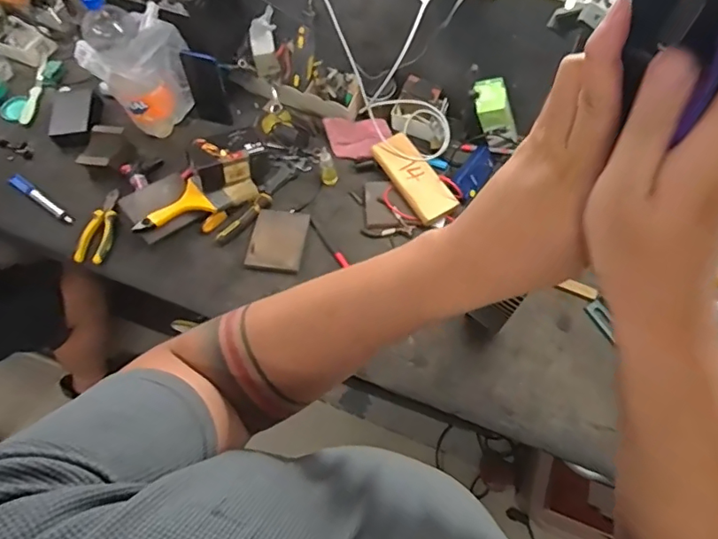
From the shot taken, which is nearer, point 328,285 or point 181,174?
point 328,285

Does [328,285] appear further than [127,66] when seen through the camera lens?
No

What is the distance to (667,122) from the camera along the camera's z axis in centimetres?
22.1

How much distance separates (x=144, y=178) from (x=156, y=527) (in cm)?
93.4

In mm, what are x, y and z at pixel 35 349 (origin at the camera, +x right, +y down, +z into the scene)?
(-768, 188, 1327)

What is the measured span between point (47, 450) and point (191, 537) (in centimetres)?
8.8

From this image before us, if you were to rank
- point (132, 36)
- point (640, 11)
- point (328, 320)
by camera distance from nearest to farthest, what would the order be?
point (640, 11)
point (328, 320)
point (132, 36)

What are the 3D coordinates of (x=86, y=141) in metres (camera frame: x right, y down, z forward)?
(-0.570, -0.271, 1.126)

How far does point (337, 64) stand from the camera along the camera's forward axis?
1.080 meters

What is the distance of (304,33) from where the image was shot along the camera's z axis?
3.401 ft

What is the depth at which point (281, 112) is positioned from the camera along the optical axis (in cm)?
110.2

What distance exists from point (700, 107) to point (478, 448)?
1469 mm

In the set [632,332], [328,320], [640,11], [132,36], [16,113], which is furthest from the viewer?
[16,113]

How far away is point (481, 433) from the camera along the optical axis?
1.553m

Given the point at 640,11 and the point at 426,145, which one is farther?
the point at 426,145

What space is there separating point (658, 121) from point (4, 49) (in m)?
1.502

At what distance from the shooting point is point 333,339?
1.223ft

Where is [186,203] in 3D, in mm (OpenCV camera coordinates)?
(-328, -128, 1016)

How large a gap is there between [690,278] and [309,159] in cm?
92.5

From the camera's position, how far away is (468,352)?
2.932 ft

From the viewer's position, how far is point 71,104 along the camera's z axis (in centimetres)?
118.2

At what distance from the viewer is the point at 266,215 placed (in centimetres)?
102.5

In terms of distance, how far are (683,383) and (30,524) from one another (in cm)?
32.1
